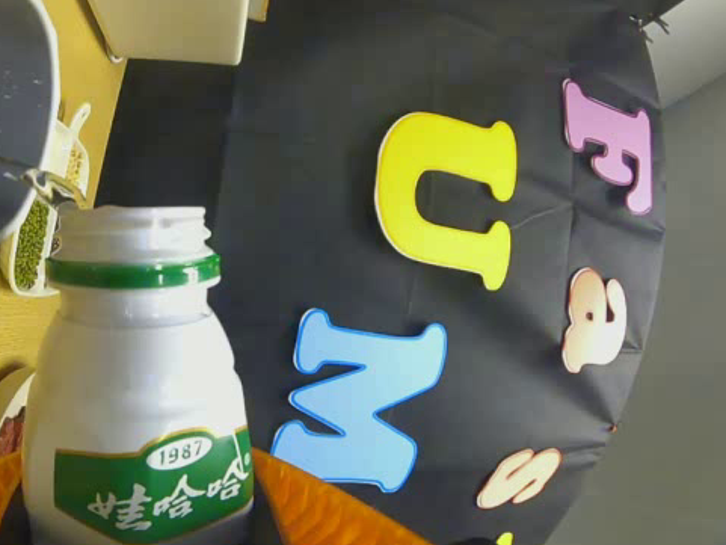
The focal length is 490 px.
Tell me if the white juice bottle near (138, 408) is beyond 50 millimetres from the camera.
Yes.

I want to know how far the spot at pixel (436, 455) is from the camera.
830 millimetres.

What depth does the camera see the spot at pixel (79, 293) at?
82 millimetres.

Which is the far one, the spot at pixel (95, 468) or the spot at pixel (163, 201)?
The spot at pixel (163, 201).

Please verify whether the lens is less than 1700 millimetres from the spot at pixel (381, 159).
Yes.

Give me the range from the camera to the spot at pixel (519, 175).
835 millimetres.

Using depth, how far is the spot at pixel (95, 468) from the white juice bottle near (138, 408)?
17 millimetres.

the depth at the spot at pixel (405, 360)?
784 millimetres.

